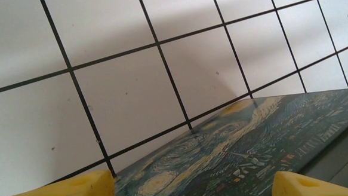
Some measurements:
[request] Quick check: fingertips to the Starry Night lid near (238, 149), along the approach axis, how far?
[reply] 6.4 cm
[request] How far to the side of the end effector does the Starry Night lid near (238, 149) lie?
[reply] 3.3 cm to the right
